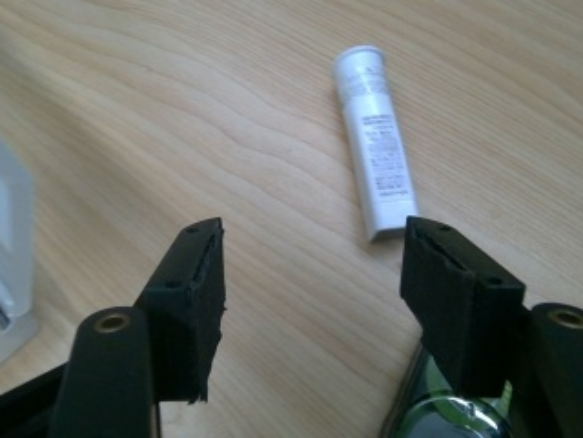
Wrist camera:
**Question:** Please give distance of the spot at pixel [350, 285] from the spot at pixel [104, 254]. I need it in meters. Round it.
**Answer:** Estimated: 0.11 m.

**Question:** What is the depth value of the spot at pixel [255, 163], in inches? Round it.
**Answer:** Somewhere near 8 in.

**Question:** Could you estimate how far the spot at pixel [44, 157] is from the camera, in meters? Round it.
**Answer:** 0.19 m.

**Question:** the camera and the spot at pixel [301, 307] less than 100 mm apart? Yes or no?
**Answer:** No

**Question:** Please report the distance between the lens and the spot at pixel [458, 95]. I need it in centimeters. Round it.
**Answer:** 21 cm, roughly.

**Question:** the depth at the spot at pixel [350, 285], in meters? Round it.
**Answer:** I'd say 0.17 m.

